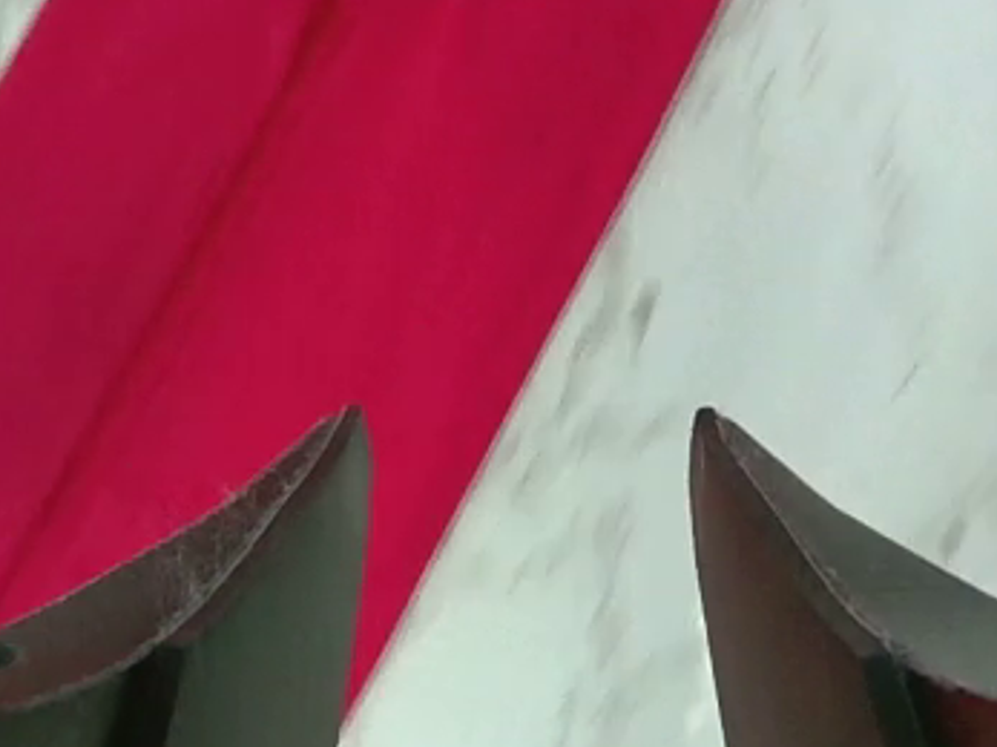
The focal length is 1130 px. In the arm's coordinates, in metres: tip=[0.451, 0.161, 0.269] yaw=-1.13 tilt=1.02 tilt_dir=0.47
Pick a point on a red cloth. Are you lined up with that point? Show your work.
Red cloth: pixel (300, 156)
Spot straight below the gripper: (565, 457)
Gap right in the picture ≈ -0.094 m
Gap up in the picture ≈ 0.108 m
Picture right, in the arm's axes = (cos(yaw), sin(yaw)) = (cos(-1.13), sin(-1.13)) = (0.427, -0.904)
Picture up, in the arm's axes = (-sin(yaw), cos(yaw)) = (0.904, 0.427)
Move = gap right · picture right + gap up · picture up = -0.094 · (0.427, -0.904) + 0.108 · (0.904, 0.427) = (0.057, 0.131) m
New position = tip + move = (0.451, 0.161) + (0.057, 0.131) = (0.508, 0.292) m
Length of the move = √(0.057² + 0.131²) = 0.143 m
Lined up (within 0.02 m)? 0.143 ≥ 0.02, so no
